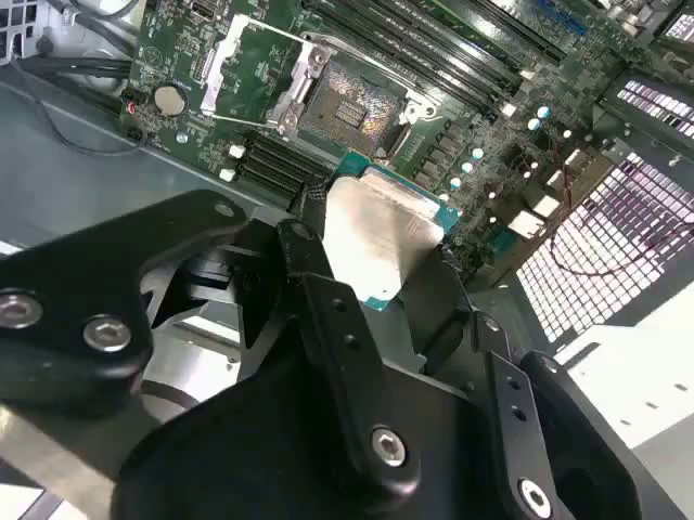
So how far away from us is pixel (113, 285) in this picture?
About 6.8 cm
Where along the depth axis is pixel (345, 274), counting from the camera?
About 15.8 cm
Find the distance between pixel (563, 194) and pixel (90, 170).
About 32.1 cm
Would you say pixel (563, 194) sits under 20 cm away from the camera?
No
How far away from the viewer does pixel (90, 170) sit?
About 26.6 cm
